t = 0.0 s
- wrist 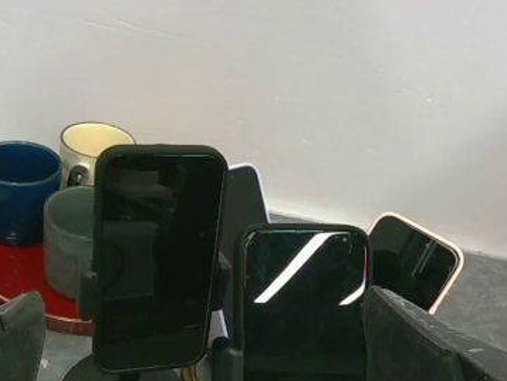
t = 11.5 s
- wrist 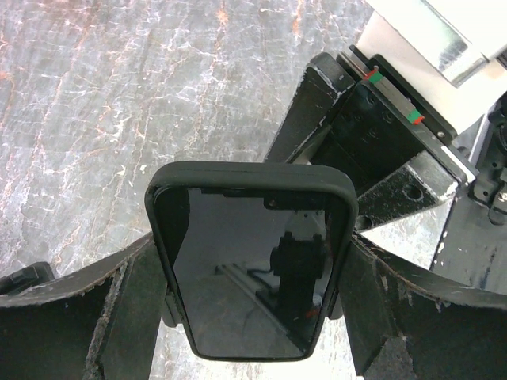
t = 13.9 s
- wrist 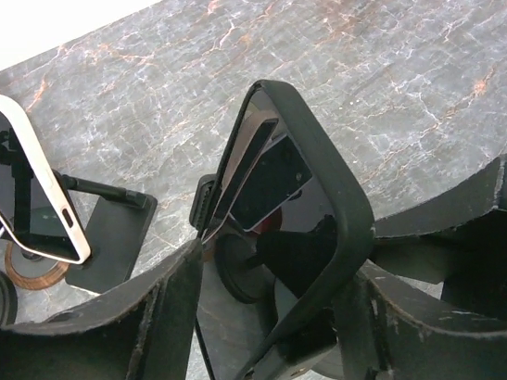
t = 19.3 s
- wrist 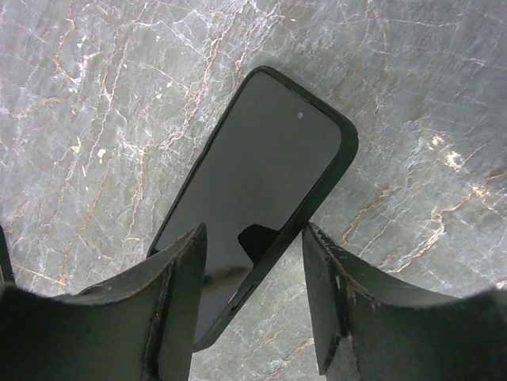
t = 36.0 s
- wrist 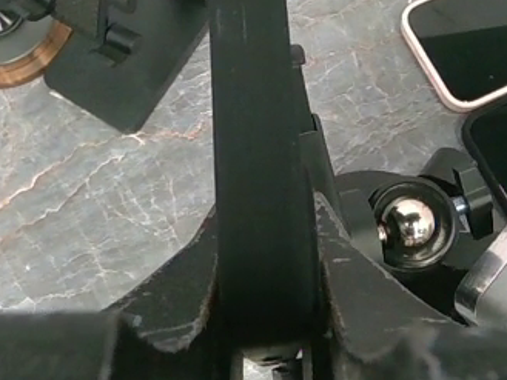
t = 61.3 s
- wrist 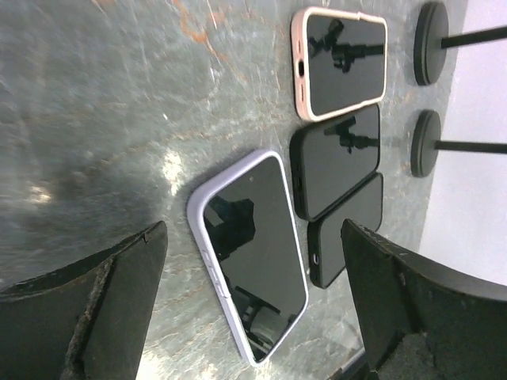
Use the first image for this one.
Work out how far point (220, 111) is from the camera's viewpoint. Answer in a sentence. Along the camera's viewing axis, point (220, 111) is 754 mm out.
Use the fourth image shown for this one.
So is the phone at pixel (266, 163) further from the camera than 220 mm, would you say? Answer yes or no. no
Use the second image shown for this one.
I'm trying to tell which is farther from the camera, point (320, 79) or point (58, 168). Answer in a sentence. As for point (320, 79) and point (58, 168), the farther away is point (58, 168).
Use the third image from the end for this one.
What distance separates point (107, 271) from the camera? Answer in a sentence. The z-distance from the camera to point (107, 271) is 237 mm.
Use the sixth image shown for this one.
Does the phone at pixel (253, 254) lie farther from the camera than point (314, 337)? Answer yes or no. no
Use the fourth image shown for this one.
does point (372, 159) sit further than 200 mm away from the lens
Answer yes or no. no
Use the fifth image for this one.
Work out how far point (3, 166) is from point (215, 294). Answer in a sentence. Going straight from point (3, 166) to point (215, 294) covers 318 mm.
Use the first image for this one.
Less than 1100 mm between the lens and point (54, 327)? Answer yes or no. yes
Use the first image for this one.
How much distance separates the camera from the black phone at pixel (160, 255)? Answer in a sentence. The depth of the black phone at pixel (160, 255) is 323 mm.
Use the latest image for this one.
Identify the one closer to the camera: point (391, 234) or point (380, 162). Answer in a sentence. Comparing point (391, 234) with point (380, 162), the nearer to the camera is point (380, 162).
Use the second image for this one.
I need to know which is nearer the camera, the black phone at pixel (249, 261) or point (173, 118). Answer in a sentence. Of point (173, 118) and the black phone at pixel (249, 261), the one nearer the lens is the black phone at pixel (249, 261).
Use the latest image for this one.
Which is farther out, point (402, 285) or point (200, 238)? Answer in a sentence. Between point (200, 238) and point (402, 285), the one that lies farther from the camera is point (200, 238).
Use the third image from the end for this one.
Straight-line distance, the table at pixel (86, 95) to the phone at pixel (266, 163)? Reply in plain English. Straight-line distance, the table at pixel (86, 95) to the phone at pixel (266, 163): 146 mm.
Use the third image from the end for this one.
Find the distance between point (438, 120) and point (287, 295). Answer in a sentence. In the real scene, point (438, 120) and point (287, 295) are separated by 123 mm, point to point.
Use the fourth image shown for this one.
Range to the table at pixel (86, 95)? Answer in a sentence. Measured from the camera, the table at pixel (86, 95) is 217 mm away.
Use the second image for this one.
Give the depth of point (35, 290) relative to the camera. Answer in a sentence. From the lens, point (35, 290) is about 76 mm away.
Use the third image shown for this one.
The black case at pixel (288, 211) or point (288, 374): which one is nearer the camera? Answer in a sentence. The nearer to the camera, of the black case at pixel (288, 211) and point (288, 374), is the black case at pixel (288, 211).
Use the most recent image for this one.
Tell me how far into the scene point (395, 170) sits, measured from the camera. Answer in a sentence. The z-distance from the camera to point (395, 170) is 432 mm.
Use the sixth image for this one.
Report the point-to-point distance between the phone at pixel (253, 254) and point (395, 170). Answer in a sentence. The estimated distance from point (395, 170) to the phone at pixel (253, 254) is 308 mm.
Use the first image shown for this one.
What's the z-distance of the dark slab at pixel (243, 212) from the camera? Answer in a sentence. The distance between the lens and the dark slab at pixel (243, 212) is 471 mm.
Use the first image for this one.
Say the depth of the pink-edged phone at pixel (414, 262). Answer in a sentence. The pink-edged phone at pixel (414, 262) lies at roughly 441 mm from the camera.
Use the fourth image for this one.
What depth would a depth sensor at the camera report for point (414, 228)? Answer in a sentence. The camera sees point (414, 228) at a depth of 154 mm.
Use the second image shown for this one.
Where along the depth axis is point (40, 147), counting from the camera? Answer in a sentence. The distance from the camera to point (40, 147) comes out to 363 mm.
